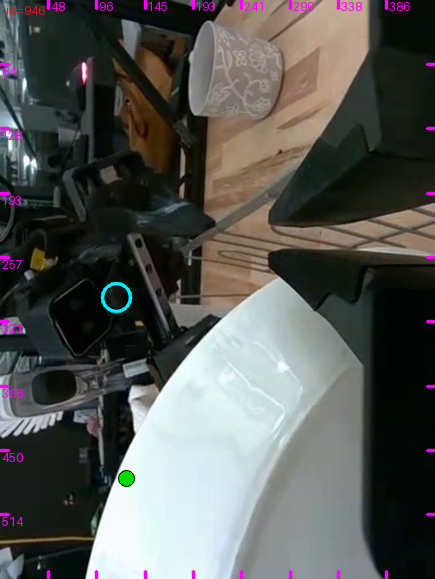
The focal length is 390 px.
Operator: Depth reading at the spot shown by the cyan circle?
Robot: Approximately 11.2 in.
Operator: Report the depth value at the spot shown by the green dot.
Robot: The depth is 4.7 in.
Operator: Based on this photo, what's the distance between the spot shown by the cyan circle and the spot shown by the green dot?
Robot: 7.0 in or so.
